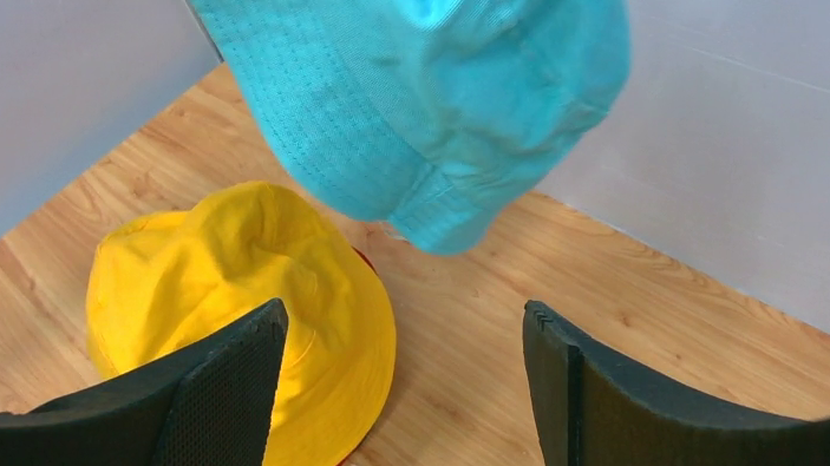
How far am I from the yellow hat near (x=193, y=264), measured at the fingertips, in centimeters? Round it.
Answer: 17 centimeters
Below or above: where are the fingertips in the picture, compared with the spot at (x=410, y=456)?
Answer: above
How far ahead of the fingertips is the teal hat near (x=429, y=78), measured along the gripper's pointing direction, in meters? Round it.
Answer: 0.08 meters
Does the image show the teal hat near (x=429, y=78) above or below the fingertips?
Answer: above
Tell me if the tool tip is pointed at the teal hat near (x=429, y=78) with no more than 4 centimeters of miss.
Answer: yep
